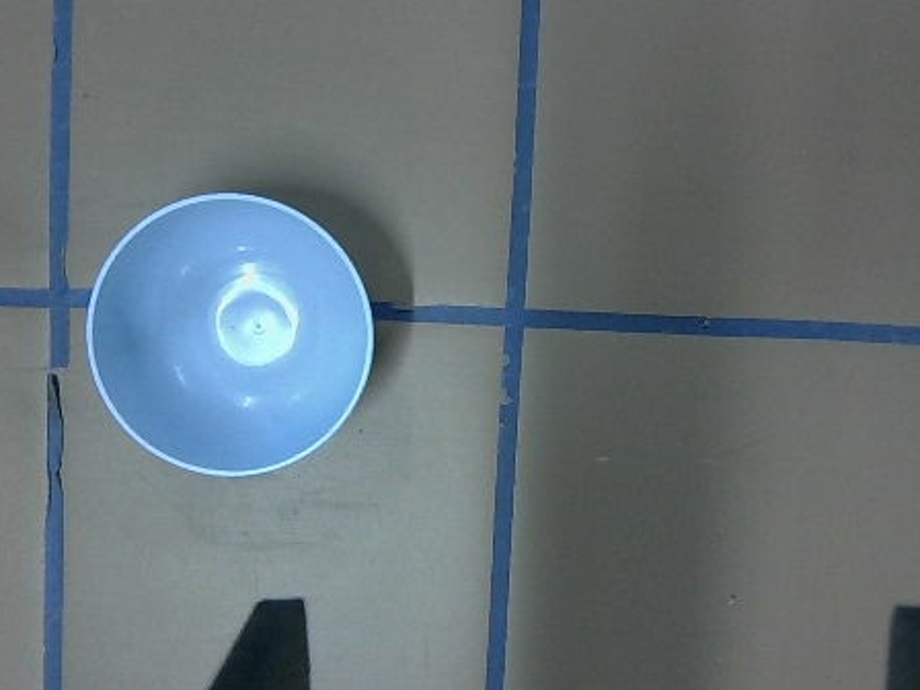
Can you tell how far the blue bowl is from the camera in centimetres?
50.6 cm or so.

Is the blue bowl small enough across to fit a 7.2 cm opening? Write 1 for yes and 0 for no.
0

